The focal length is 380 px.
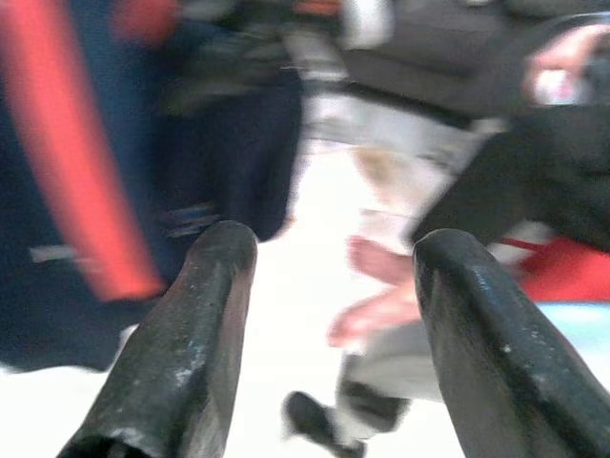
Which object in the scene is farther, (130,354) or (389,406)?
(389,406)

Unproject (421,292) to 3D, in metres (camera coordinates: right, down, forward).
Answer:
(0.031, 0.016, 0.101)

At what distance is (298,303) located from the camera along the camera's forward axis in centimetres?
86.9

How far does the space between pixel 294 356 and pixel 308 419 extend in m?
0.13

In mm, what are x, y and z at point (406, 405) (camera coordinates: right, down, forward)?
(116, 197, 431)

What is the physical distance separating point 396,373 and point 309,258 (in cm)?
56.0

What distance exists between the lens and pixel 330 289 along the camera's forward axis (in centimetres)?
90.5

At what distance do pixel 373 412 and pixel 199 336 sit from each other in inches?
17.18

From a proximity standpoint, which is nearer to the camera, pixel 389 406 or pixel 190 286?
pixel 190 286

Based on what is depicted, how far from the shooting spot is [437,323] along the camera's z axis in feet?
0.29

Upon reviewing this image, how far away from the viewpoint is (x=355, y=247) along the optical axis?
0.84 m

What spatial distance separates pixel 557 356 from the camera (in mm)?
58

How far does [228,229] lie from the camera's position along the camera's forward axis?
0.295 feet

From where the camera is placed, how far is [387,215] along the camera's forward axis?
1.06 m

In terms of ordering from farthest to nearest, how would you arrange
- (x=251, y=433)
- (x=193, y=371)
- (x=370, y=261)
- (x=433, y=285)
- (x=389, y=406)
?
(x=370, y=261) > (x=251, y=433) > (x=389, y=406) > (x=433, y=285) > (x=193, y=371)

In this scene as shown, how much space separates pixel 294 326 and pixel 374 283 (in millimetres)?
231

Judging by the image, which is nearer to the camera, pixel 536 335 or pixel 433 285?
pixel 536 335

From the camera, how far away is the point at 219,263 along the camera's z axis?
73mm

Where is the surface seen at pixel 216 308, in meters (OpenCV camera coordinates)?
(-0.014, 0.013, 0.063)

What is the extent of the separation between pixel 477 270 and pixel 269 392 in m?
0.76

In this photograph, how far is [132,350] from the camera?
5.7 centimetres

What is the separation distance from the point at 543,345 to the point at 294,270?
0.86m

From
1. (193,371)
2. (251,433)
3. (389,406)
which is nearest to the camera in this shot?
(193,371)
